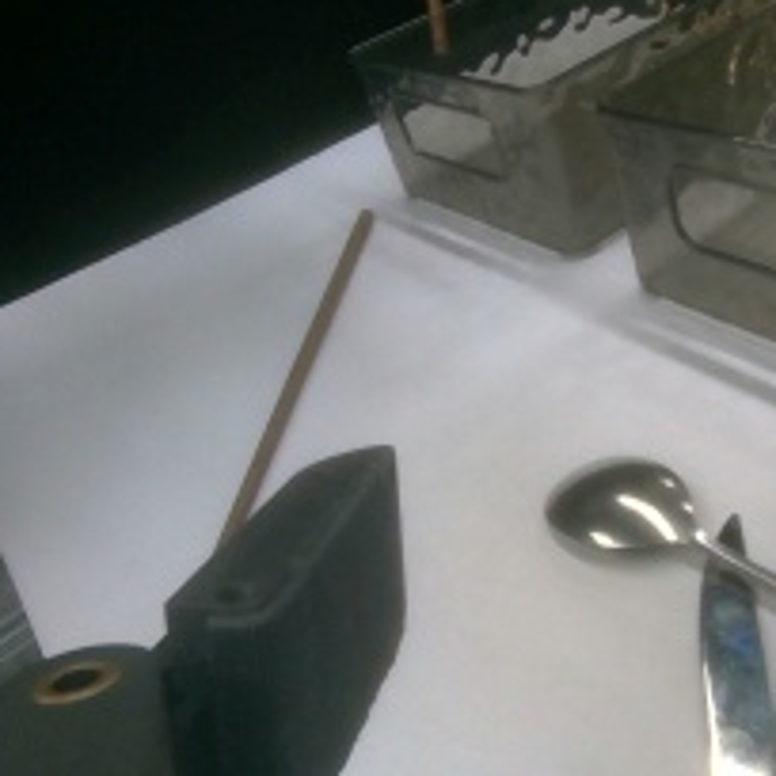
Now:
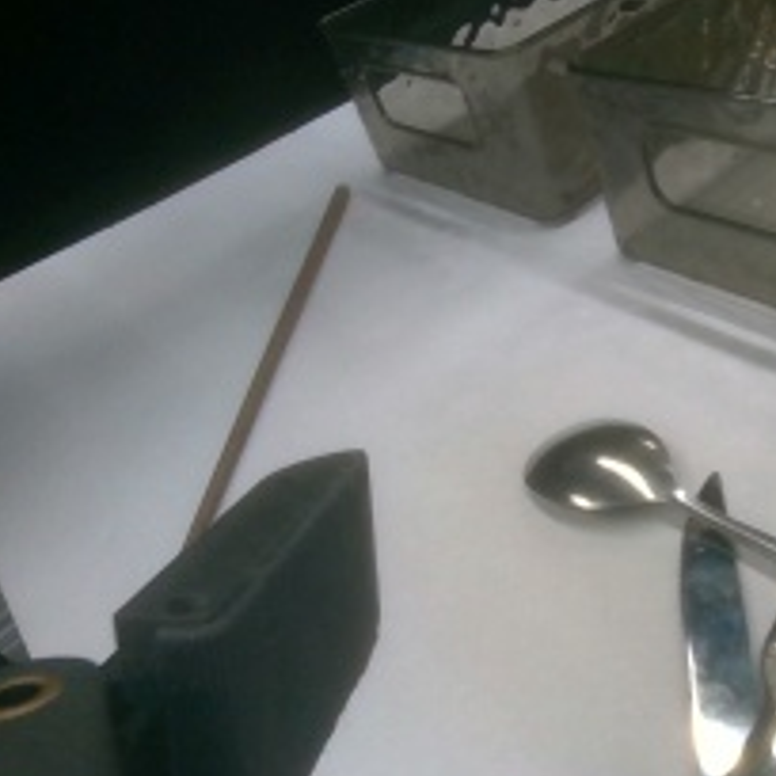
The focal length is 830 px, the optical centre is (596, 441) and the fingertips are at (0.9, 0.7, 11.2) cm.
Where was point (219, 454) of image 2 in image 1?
[242, 478]
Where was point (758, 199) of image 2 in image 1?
out of view
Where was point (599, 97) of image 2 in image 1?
[626, 137]
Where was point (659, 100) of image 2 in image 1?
[686, 144]
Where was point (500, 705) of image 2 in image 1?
[521, 743]
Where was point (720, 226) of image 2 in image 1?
[743, 267]
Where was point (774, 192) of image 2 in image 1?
out of view
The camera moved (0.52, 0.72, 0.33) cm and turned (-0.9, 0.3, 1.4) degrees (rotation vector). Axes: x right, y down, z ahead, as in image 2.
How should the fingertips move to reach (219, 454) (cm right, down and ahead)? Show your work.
Match in image 1: (242, 478)
Lens distortion: small
With the camera's turn undone = (242, 478) rotated by (0.9, -0.3, -1.4) degrees = (238, 474)
Shift in y = 474 − 454 = 20 px
Pixels from centre = 474 − 441 = 33 px
Depth = (focal length × move down − pixels from centre × move ahead) / shift = (830 × 0.72 − 33 × 0.33) / 20 = (597.6 − 10.89) / 20 = 586.71 / 20 = 29.3 cm
Right of the camera = (x − centre x) × depth / focal length = (219 − 596) × 29.3 / 830 = -13.3 cm
Down from the camera = (y − centre y) × depth / focal length = (454 − 441) × 29.3 / 830 = 0.5 cm
From the fingertips = (right, down, depth) − fingertips = (-13.3, 0.5, 29.3) − (0.9, 0.7, 11.2) = (-14.2, -0.2, 18.1) cm
Is that point where the fingertips would close? no
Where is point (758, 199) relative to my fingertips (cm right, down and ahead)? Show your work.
Match in image 1: out of view, so can't triangulate
Depth by eye ≈ 25.4 cm
Right of the camera = (x − centre x) × depth / focal length = (758 − 596) × 25.4 / 830 = 5.0 cm
Down from the camera = (y − centre y) × depth / focal length = (199 − 441) × 25.4 / 830 = -7.4 cm
From the fingertips = (right, down, depth) − fingertips = (5.0, -7.4, 25.4) − (0.9, 0.7, 11.2) = (4.1, -8.1, 14.2) cm
Is that point where the fingertips would close? no
